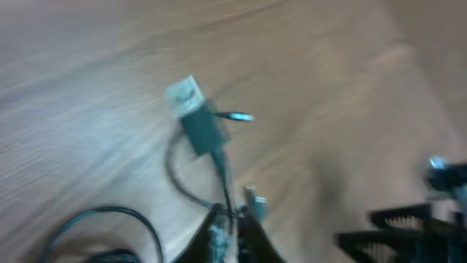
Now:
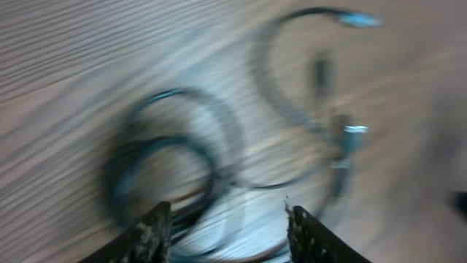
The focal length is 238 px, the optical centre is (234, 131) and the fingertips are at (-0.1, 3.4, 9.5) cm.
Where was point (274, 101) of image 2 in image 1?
[189, 193]
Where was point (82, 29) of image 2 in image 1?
out of view
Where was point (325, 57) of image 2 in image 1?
[224, 148]
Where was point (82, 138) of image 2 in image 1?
out of view
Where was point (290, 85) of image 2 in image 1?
[193, 179]
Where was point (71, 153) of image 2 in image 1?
out of view
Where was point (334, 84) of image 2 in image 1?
[236, 167]
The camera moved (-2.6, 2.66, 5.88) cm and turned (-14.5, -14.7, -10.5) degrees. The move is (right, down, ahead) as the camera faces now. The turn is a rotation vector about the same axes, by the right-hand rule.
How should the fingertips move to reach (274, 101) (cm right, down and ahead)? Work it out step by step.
Match in image 1: (189, 193)
Lens distortion: small
Without the rotation = (189, 193) rotated by (14.5, 14.7, 10.5) degrees = (246, 128)
Disparity in x = 246 - 274 = -28 px
Pixels from centre = 246 - 234 = 12 px
Depth = (focal length * move right - pixels from centre * move ahead) / disparity = (238 * (-2.6) - 12 * 5.88) / (-28) = (-618.8 - 70.56) / (-28) = -689.36 / (-28) = 24.6 cm
Right of the camera = (x - centre x) * depth / focal length = (274 - 234) * 24.6 / 238 = 4.1 cm
Down from the camera = (y - centre y) * depth / focal length = (101 - 131) * 24.6 / 238 = -3.1 cm
From the fingertips = (right, down, depth) - fingertips = (4.1, -3.1, 24.6) - (-0.1, 3.4, 9.5) = (4.2, -6.5, 15.1) cm
Is that point where the fingertips would close? no
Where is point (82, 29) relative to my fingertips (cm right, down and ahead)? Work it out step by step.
Match in image 1: out of view, so can't triangulate
Depth by eye ≈ 19.5 cm
Right of the camera ≈ -12.6 cm
Down from the camera ≈ -8.5 cm
From the fingertips = (right, down, depth) - fingertips = (-12.6, -8.5, 19.5) - (-0.1, 3.4, 9.5) = (-12.5, -11.9, 10.0) cm
Is that point where the fingertips would close? no
